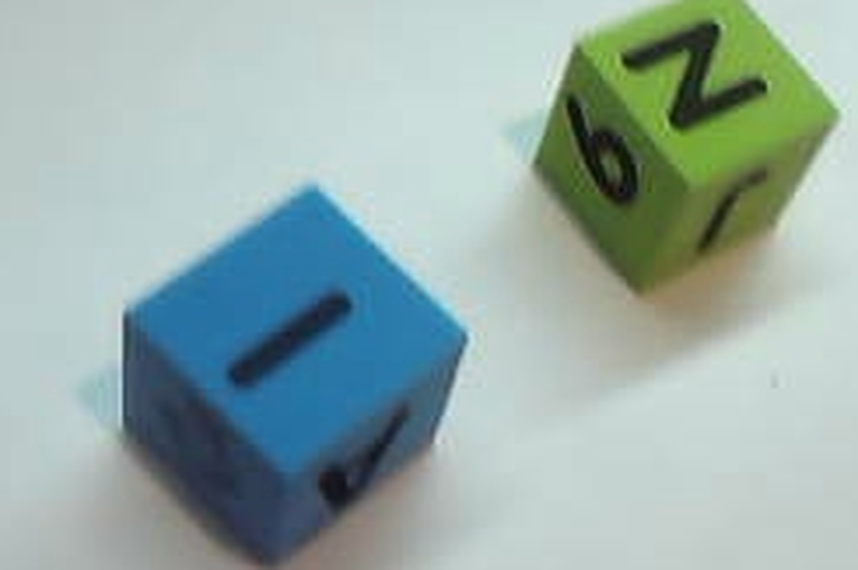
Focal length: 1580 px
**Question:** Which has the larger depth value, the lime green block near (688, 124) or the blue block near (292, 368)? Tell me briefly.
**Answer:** Farther: the lime green block

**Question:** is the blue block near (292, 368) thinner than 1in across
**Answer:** no

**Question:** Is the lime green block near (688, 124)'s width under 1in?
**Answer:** no

